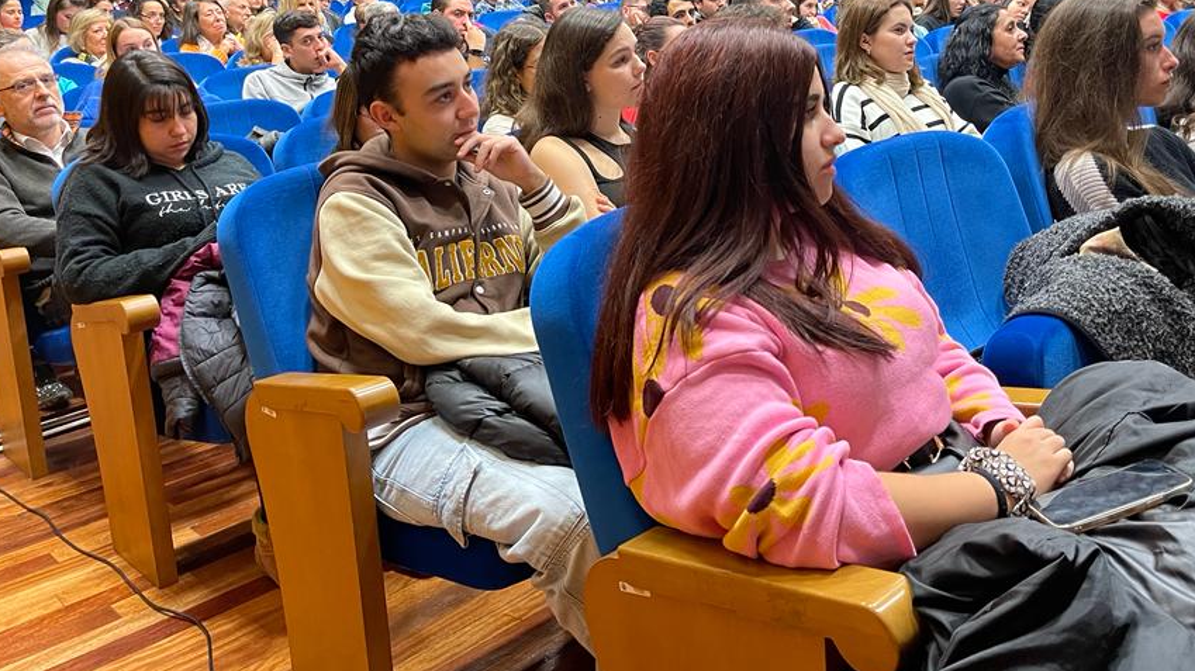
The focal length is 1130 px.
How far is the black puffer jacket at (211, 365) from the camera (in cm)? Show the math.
Endpoints: (192, 280), (243, 461)
Physical size ≈ 32.1 cm
Apparent size = √((243 - 192)² + (461 - 280)²) = 188 px
Depth = focal length × physical size / apparent size = 1130 × 32.1 / 188 = 192.9 cm
